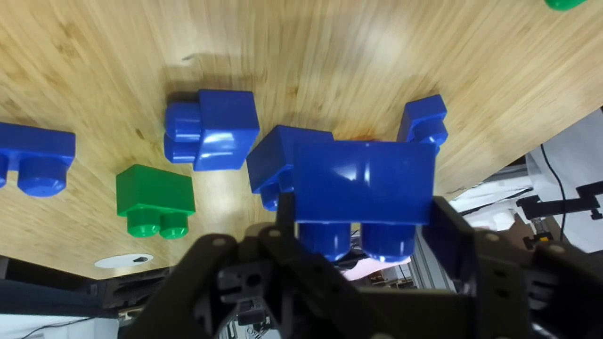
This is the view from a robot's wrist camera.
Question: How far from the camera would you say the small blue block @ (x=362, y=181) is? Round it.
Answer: roughly 0.15 metres

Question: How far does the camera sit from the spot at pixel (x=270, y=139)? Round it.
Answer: roughly 0.29 metres

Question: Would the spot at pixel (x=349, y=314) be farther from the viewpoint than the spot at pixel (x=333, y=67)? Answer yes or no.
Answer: no

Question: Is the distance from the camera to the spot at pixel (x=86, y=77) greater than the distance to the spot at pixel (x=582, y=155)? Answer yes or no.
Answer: no

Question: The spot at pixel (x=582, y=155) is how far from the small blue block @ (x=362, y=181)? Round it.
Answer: roughly 1.02 metres

